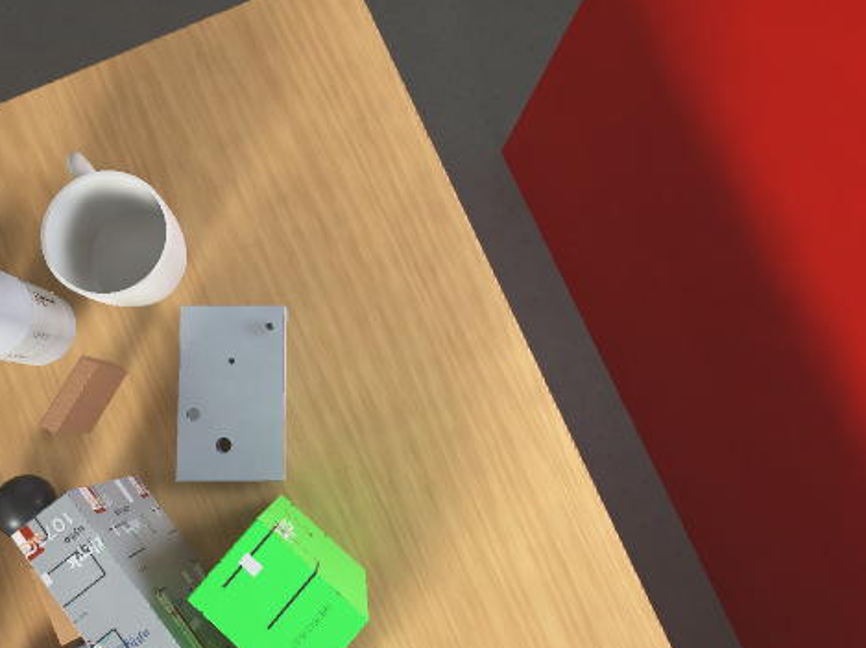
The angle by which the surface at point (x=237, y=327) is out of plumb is 90 deg.
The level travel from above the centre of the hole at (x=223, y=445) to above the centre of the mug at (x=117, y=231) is 0.150 meters.
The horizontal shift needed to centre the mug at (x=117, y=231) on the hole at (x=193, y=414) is 0.122 meters.
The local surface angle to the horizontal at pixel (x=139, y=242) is 0 deg.
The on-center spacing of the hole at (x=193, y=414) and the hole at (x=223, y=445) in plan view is 0.030 meters.
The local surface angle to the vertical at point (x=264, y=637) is 90 deg.
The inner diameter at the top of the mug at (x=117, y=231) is 0.077 meters.
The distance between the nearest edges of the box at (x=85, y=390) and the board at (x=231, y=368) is 0.040 meters.
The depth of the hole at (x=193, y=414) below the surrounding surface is 0.005 meters.
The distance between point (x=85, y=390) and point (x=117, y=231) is 0.133 meters.
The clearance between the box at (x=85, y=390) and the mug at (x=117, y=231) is 0.036 meters.
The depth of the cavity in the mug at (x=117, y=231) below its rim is 0.080 meters.
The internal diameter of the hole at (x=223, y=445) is 0.011 meters.
